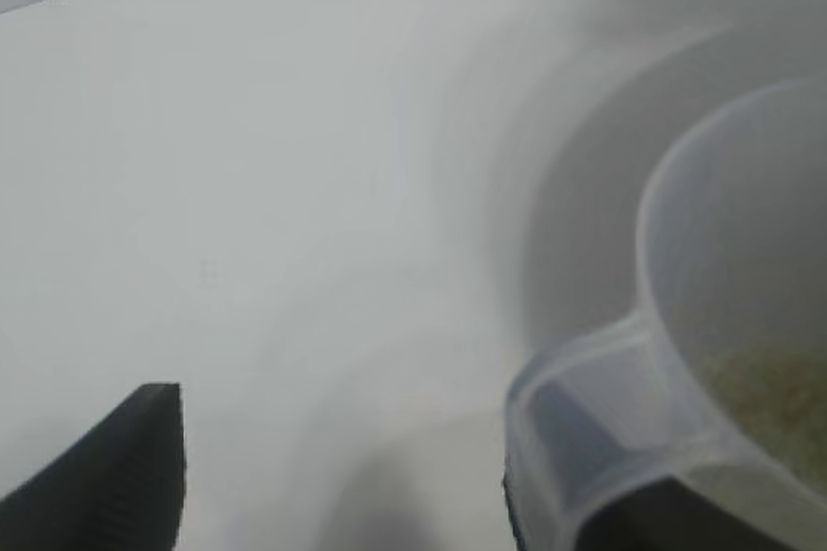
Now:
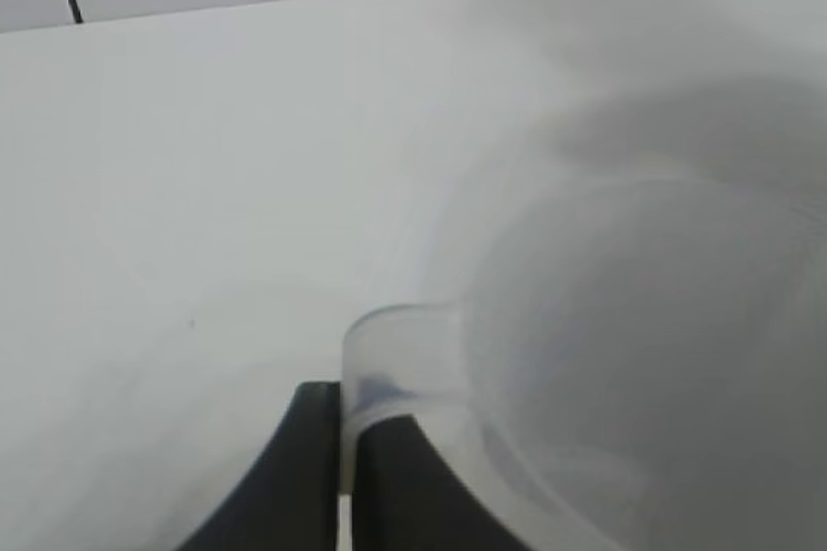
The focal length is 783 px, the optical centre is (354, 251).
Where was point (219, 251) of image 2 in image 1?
[223, 196]
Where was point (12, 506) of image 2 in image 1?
hidden
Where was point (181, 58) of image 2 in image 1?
[158, 18]
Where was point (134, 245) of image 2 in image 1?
[137, 204]
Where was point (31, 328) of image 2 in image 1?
[47, 300]
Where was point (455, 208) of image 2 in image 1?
[457, 114]
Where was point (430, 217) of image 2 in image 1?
[431, 127]
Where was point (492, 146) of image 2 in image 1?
[486, 47]
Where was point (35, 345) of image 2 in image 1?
[54, 315]
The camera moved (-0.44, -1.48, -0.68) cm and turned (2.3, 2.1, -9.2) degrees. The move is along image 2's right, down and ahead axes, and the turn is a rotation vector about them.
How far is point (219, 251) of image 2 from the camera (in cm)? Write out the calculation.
Same point in image 1: (223, 196)
Lens distortion: small
Without the rotation = (223, 196) rotated by (-2.3, -2.1, 9.2) degrees = (202, 205)
Shift in y = 205 - 251 = -46 px
Pixels from centre = 205 - 251 = -46 px
Depth = (focal length * move down - pixels from centre * move ahead) / shift = (783 * (-1.48) - (-46) * (-0.68)) / (-46) = (-1158.84 - 31.28) / (-46) = -1190.12 / (-46) = 25.9 cm
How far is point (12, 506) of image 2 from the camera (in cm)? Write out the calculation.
Same point in image 1: hidden, so can't triangulate
Estimated depth ≈ 19.7 cm
